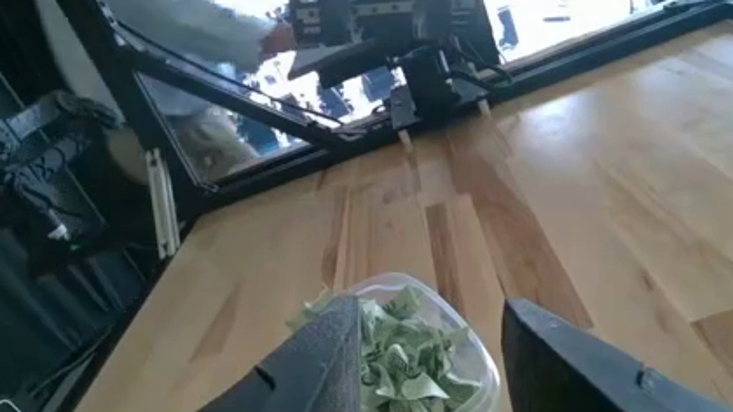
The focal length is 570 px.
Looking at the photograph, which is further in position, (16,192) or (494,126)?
(16,192)

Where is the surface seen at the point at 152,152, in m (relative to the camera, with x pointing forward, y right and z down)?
(0.763, -0.283, -0.070)

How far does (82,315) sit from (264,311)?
1610 mm

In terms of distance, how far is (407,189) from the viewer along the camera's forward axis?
59.9 cm

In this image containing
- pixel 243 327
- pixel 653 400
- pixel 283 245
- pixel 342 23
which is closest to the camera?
pixel 653 400

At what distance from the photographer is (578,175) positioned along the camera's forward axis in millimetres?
482

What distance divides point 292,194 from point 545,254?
0.394m

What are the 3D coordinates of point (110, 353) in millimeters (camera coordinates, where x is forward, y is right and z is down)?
(526, -235, 136)

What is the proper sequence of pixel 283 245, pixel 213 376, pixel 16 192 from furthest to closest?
pixel 16 192 > pixel 283 245 > pixel 213 376

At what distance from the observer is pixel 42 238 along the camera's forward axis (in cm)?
87.6

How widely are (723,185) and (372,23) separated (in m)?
0.338

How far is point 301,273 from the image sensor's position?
520 mm

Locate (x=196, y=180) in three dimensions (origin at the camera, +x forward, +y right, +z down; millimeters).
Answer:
(790, -233, -34)

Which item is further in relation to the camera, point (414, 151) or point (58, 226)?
point (58, 226)

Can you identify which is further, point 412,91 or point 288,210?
point 412,91

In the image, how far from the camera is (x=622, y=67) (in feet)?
2.205

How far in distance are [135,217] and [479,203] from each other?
563 millimetres

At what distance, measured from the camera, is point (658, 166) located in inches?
17.42

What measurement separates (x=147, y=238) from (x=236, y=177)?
0.488 ft

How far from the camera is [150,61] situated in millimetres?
724

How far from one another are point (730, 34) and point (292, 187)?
0.549 metres

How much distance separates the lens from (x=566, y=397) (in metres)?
0.076

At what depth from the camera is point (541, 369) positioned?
0.274 ft
